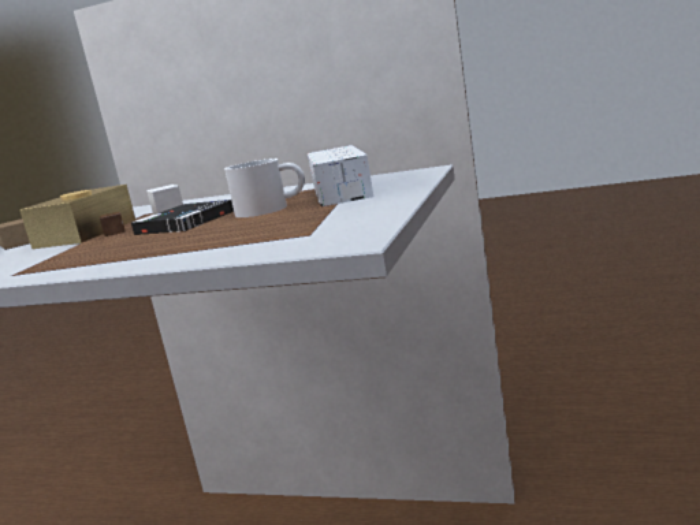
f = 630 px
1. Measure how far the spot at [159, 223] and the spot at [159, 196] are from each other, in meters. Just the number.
0.16
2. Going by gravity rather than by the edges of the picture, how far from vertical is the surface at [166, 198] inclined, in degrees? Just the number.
0
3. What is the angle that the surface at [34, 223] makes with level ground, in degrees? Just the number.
90
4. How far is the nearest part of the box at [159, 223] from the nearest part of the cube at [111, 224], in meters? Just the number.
0.05
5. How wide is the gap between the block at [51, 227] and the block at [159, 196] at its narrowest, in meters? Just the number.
0.04
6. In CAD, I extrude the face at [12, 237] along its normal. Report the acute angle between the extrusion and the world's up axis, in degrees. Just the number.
90
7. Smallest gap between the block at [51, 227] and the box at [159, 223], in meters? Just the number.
0.09
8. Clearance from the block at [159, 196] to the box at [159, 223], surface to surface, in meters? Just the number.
0.03
